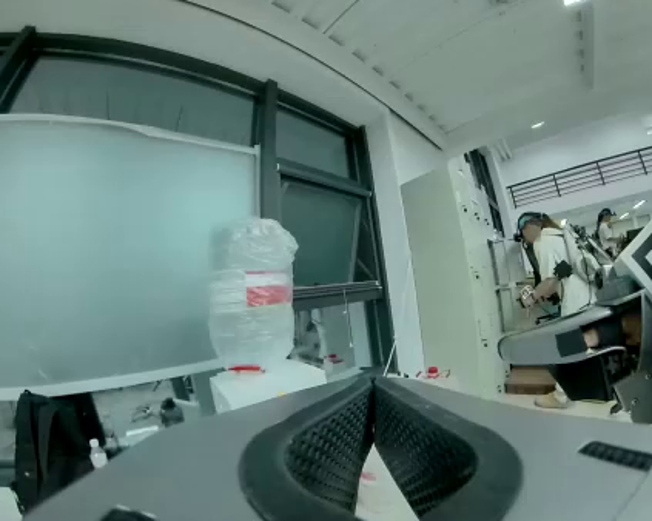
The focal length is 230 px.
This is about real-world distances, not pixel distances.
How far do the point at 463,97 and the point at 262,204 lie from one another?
2.562 m

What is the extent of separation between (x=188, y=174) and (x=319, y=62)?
1.285 metres

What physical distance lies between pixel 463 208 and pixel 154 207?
1.924 m

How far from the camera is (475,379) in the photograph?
1250 mm

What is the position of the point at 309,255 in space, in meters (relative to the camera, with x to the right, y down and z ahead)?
(-0.123, -0.039, 1.685)

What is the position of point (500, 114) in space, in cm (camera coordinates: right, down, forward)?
(211.9, -189.8, 214.1)

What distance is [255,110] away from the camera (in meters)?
1.632

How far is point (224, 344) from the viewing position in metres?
0.669

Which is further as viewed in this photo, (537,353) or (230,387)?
(230,387)

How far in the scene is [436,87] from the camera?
1978 millimetres

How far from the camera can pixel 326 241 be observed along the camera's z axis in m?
1.802

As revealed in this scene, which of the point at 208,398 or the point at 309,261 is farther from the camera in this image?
the point at 309,261

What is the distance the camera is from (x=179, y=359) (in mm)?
1055

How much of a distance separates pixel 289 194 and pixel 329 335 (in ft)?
4.111

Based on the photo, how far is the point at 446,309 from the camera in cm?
147.7

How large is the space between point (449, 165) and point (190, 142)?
1743mm

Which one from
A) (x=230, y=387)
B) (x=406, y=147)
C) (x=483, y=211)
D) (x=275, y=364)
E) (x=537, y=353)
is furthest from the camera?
(x=406, y=147)

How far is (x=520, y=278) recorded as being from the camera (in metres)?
1.773

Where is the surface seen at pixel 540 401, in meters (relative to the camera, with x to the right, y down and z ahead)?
(1.671, 1.165, 1.199)

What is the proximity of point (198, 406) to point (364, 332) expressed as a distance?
56.73 inches

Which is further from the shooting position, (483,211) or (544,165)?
(544,165)

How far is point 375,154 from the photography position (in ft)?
6.826

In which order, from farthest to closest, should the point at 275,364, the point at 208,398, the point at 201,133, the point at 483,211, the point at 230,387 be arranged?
1. the point at 483,211
2. the point at 201,133
3. the point at 208,398
4. the point at 275,364
5. the point at 230,387
